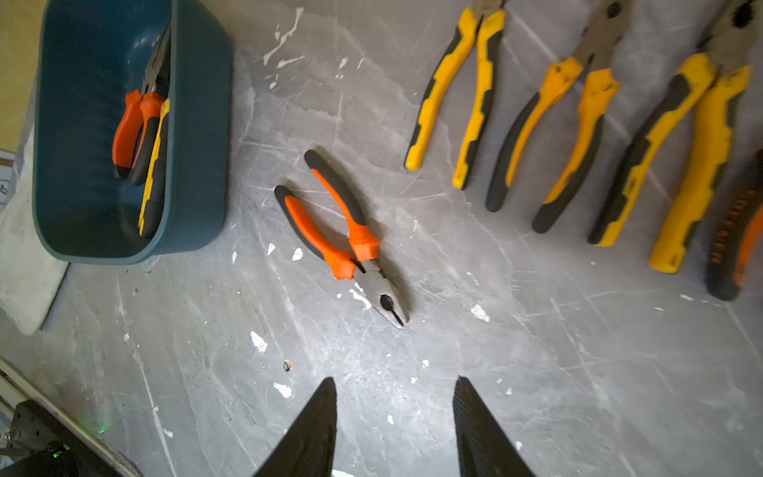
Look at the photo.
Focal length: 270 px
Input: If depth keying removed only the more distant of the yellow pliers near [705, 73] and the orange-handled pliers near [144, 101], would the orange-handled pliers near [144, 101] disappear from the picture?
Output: yes
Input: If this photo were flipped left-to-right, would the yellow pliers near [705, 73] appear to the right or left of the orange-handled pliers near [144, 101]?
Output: left
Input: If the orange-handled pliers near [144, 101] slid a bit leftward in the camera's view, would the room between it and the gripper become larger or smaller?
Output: larger
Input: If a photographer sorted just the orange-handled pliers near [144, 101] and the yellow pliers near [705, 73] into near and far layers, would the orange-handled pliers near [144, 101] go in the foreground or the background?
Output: the background
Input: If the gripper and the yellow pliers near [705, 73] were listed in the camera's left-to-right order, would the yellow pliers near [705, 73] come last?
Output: yes
